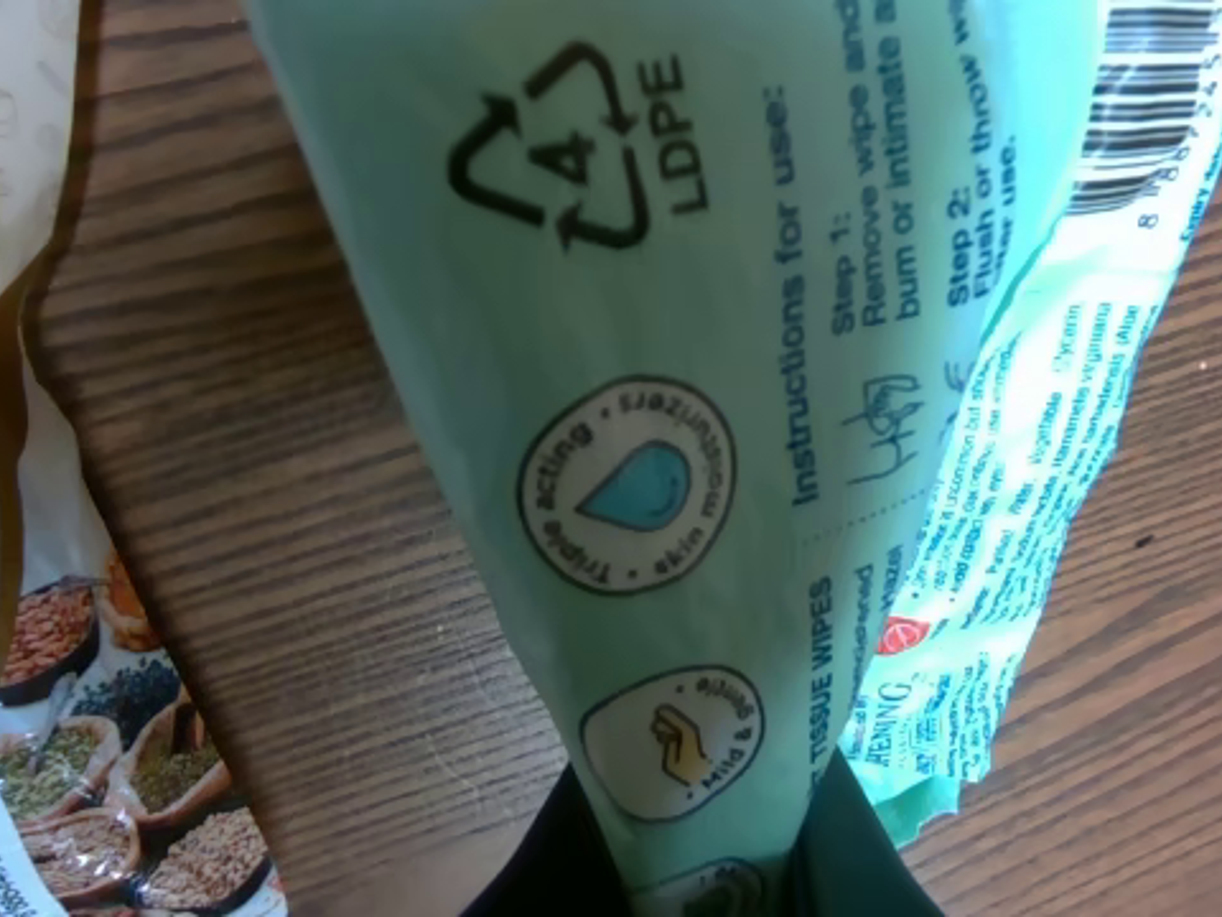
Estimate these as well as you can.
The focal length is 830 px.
Who's closer to the camera, the small printed label at (675, 734) or the packet at (64, 803)?
(1) the small printed label
(2) the packet
(1)
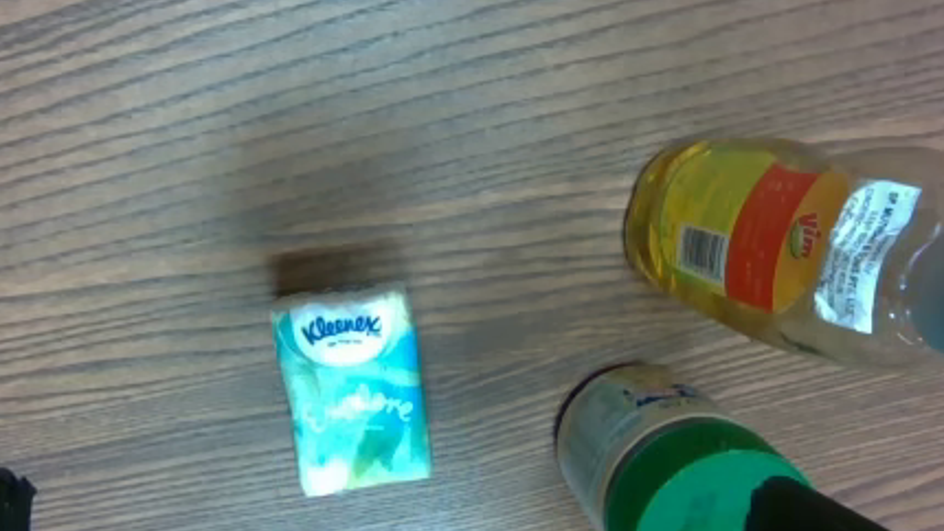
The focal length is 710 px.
Who's closer to the camera, the teal packet at (347, 339) or the green-lidded jar at (664, 464)?
(1) the green-lidded jar
(2) the teal packet
(1)
